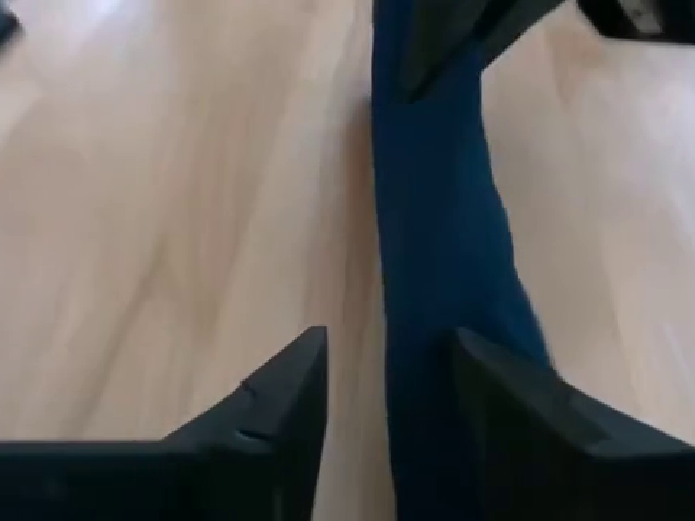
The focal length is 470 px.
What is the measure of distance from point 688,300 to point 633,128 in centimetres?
11.4

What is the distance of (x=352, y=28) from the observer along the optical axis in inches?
10.58

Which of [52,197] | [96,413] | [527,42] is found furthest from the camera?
[527,42]

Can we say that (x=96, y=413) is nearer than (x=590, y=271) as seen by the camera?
Yes

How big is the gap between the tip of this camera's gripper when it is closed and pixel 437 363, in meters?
0.017

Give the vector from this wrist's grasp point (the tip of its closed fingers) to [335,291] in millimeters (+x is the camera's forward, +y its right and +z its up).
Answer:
(56, -15, 8)

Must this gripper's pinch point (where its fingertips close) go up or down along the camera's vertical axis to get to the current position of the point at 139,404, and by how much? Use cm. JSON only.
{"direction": "down", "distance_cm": 2.2}

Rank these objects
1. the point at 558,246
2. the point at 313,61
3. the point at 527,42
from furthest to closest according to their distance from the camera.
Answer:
the point at 527,42
the point at 313,61
the point at 558,246

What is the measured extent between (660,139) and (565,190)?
8.8cm

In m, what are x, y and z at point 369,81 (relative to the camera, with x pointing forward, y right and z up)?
(0.240, 0.011, 0.092)

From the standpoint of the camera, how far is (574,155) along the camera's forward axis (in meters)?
0.237

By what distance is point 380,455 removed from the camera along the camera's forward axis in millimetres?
136

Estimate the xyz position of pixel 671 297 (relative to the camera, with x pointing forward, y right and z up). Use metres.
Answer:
(0.192, 0.134, -0.015)

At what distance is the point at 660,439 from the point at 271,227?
0.457 ft

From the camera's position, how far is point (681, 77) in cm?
30.4

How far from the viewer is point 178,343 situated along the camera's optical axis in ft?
0.473

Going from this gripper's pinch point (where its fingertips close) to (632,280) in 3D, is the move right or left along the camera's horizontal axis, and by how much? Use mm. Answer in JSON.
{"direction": "right", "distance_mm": 108}

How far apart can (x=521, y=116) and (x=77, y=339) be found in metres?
0.228

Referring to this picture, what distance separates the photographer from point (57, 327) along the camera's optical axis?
140 mm

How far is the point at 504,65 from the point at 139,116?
0.203m

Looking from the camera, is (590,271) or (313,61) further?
(313,61)

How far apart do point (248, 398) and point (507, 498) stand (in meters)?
0.045

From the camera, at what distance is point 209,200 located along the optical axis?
0.178m

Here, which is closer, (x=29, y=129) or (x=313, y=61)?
(x=29, y=129)

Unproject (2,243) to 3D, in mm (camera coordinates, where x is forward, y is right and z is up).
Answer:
(152, -114, 5)

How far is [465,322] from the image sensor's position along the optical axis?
12.2cm

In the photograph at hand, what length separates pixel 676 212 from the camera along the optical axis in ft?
0.736
